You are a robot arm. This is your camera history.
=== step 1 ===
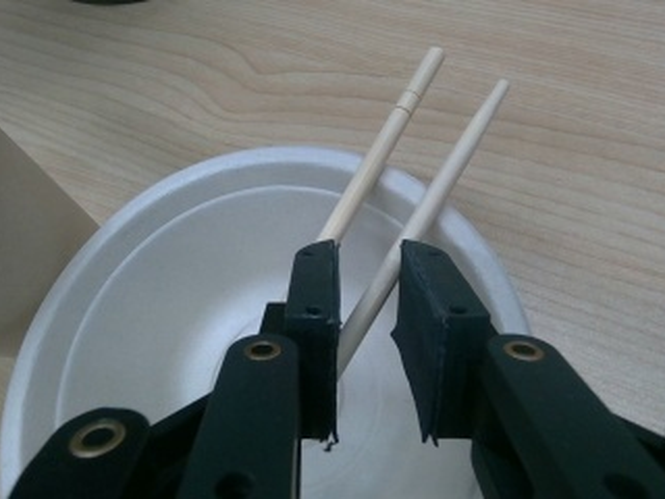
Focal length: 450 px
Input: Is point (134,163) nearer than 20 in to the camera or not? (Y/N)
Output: Y
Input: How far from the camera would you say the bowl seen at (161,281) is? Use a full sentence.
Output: In camera coordinates, the bowl seen at (161,281) has a depth of 5.7 in.
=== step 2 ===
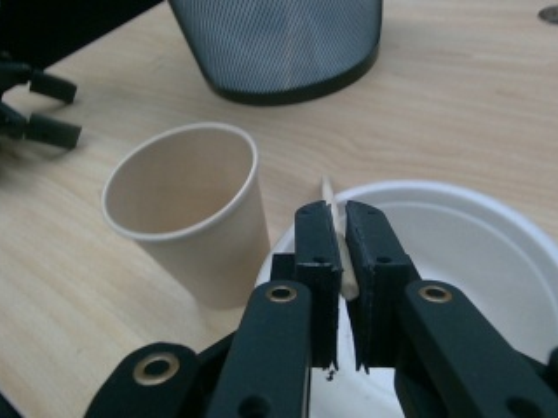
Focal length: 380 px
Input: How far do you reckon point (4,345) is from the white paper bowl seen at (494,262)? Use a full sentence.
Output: Measured in 3D, the distance from point (4,345) to the white paper bowl seen at (494,262) is 11.0 in.
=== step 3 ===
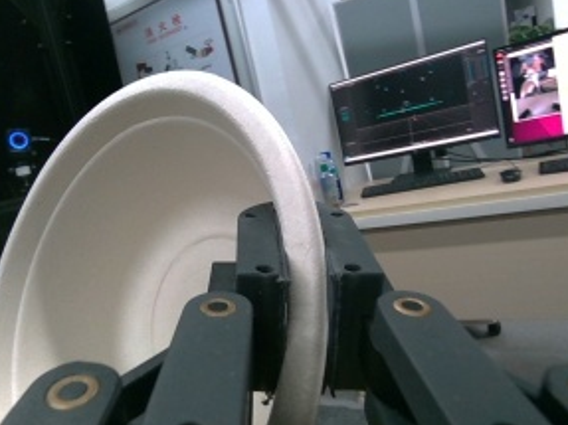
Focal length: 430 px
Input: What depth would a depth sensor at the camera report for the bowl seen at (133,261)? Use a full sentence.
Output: The camera's distance to the bowl seen at (133,261) comes out to 7.8 in.
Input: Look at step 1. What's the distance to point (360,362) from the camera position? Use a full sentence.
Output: The estimated depth of point (360,362) from the camera is 6.0 in.
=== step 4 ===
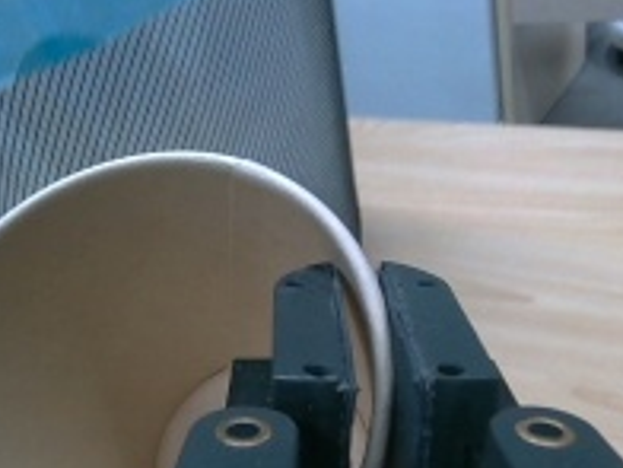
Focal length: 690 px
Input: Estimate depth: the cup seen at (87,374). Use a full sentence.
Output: The camera sees the cup seen at (87,374) at a depth of 6.7 in.
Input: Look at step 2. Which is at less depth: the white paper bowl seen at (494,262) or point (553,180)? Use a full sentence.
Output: Of the white paper bowl seen at (494,262) and point (553,180), the lower depth value goes to the white paper bowl seen at (494,262).
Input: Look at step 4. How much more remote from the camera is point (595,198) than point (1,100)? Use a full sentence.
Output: The camera's distance to point (595,198) is greater than its distance to point (1,100) by 6.5 in.
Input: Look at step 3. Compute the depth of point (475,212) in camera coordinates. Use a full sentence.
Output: The depth at point (475,212) is 51.2 in.
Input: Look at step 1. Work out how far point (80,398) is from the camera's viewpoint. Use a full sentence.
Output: Point (80,398) sits 5.0 in from the camera.
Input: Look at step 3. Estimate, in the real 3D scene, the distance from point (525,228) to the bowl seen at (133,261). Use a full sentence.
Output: The bowl seen at (133,261) lies at a distance from point (525,228) of about 51.8 in.
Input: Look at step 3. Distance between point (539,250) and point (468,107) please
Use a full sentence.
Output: The distance from point (539,250) to point (468,107) is 23.4 in.
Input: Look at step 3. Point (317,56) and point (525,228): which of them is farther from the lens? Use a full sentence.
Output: Checking point (317,56) against point (525,228), the farther from the camera turns out to be point (317,56).
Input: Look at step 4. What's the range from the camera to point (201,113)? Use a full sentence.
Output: The range from the camera to point (201,113) is 10.4 in.
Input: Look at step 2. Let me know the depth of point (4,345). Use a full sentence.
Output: The camera sees point (4,345) at a depth of 9.3 in.
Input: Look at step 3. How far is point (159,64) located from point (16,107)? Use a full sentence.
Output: Going straight from point (159,64) to point (16,107) covers 20.7 in.
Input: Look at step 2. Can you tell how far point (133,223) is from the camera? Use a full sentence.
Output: The camera's distance to point (133,223) comes out to 7.4 in.
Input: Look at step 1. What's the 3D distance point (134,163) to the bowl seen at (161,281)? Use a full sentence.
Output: Taking depth into account, point (134,163) and the bowl seen at (161,281) are 3.4 in apart.
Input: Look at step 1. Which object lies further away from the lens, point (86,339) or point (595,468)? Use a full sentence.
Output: Between point (86,339) and point (595,468), the greater distance from the camera belongs to point (86,339).
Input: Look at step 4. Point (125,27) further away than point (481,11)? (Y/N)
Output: N
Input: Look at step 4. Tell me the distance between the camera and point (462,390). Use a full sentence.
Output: Seen from the camera, point (462,390) lies at a depth of 3.0 in.
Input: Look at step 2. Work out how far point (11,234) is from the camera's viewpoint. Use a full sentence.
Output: Looking through the camera, point (11,234) is about 12.0 in away.
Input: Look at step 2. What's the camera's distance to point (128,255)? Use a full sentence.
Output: Point (128,255) appears at a camera distance of 10.5 in.
